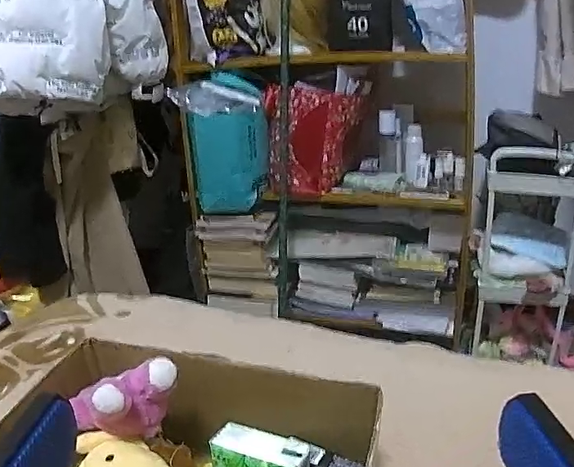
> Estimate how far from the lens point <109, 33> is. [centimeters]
99.5 cm.
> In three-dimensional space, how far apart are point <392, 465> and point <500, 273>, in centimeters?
66.0 cm.
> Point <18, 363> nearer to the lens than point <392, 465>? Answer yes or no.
No.
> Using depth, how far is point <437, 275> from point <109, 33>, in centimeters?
93.2 cm.
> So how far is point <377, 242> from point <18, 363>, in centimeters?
87.3 cm.
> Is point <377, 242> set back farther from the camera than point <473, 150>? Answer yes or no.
Yes.
